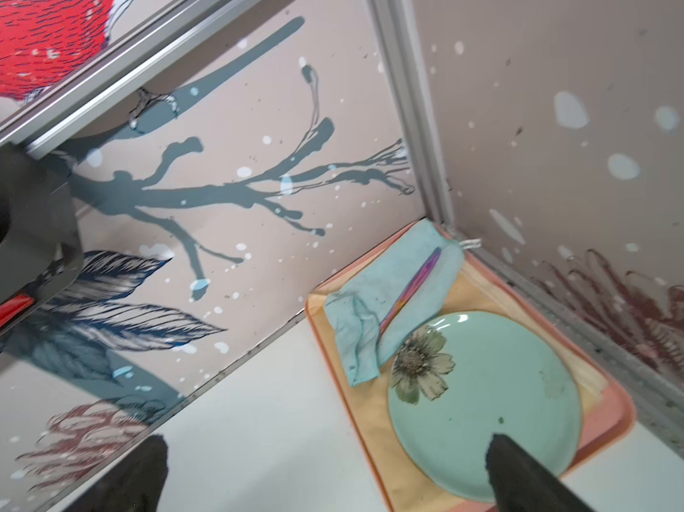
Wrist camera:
Along the tool's pointing axis, how far past the tip is the green plate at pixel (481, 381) (inches)? Round it. Number only. Answer: 9
Based on this wrist cam shot, is the green plate left of where the TCP is now? Answer: No
